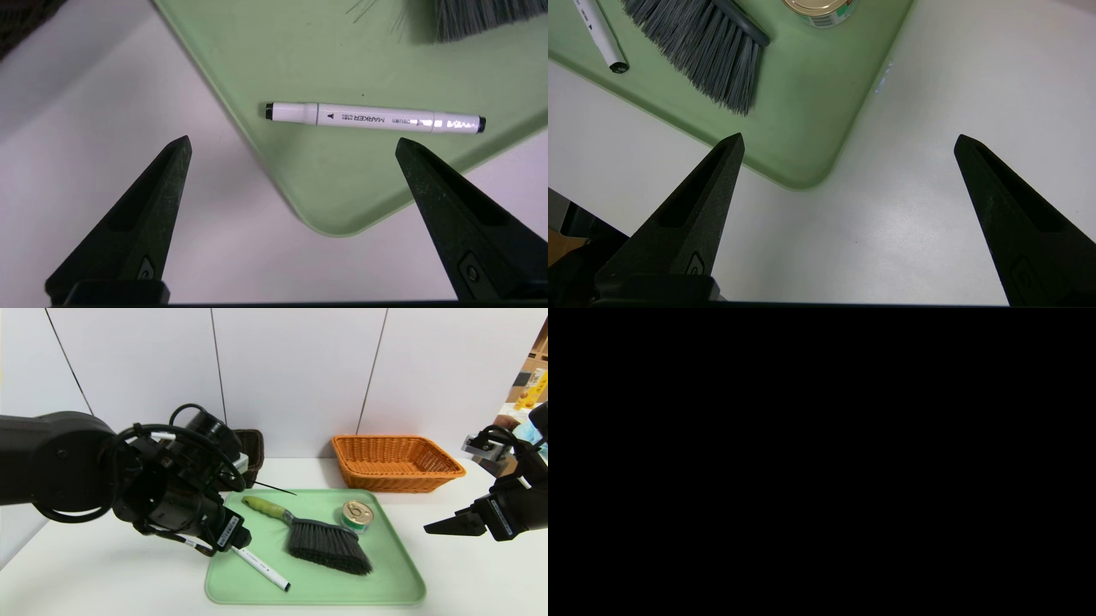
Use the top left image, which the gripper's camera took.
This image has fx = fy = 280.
Check the length of the white marker at (374, 117). Round it.
0.15 m

How far does the camera sit from the white marker at (374, 117)? Round it.
0.19 m

